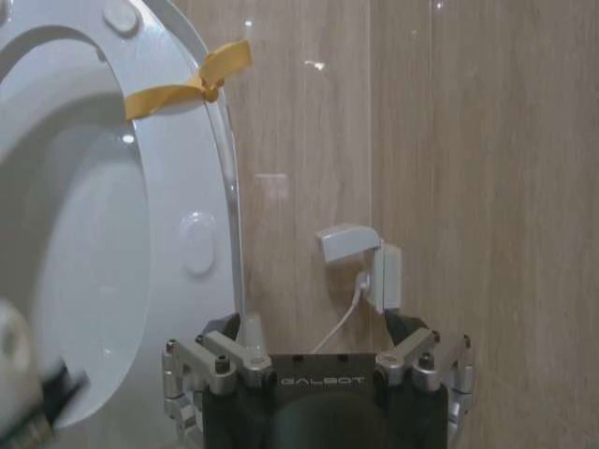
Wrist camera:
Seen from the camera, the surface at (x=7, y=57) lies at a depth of 31.6 cm.
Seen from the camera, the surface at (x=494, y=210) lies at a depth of 39.9 cm.
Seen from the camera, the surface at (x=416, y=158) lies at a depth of 59.5 cm.
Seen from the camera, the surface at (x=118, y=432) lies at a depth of 26.6 cm.
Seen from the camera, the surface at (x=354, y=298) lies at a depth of 67.4 cm.
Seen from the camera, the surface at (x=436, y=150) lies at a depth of 52.8 cm.
